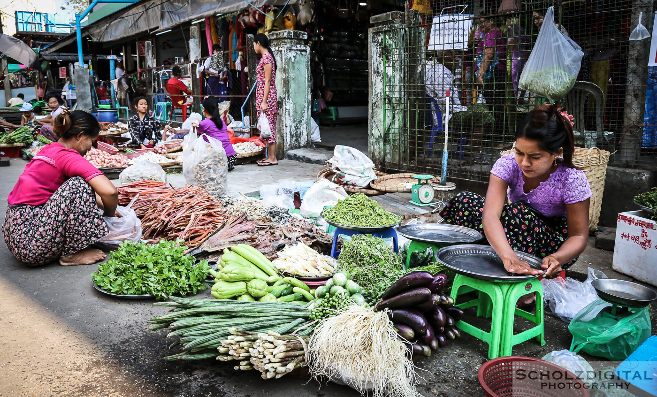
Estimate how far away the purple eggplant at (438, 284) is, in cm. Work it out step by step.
Edges: (443, 273), (432, 293)
True size: about 12.2 cm
Size in the image = sqrt((443 - 432)^2 + (293 - 273)^2) = 23 px
Focal length: about 430 px
Distance from the camera = focal length * true size / size in the image = 430 * 12.2 / 23 = 228.1 cm
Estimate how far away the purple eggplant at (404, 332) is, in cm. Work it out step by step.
Edges: (393, 324), (414, 337)
True size: about 12.3 cm
Size in the image = sqrt((414 - 393)^2 + (337 - 324)^2) = 25 px
Distance from the camera = focal length * true size / size in the image = 430 * 12.3 / 25 = 211.6 cm
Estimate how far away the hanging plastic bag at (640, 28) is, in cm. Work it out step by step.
Edges: (640, 11), (640, 40)
True size: about 28.3 cm
Size in the image = 40 - 11 = 29 px
Distance from the camera = focal length * true size / size in the image = 430 * 28.3 / 29 = 419.6 cm
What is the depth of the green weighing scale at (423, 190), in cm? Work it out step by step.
Edges: (422, 174), (422, 206)
True size: about 35.3 cm
Size in the image = 206 - 174 = 32 px
Distance from the camera = focal length * true size / size in the image = 430 * 35.3 / 32 = 474.3 cm
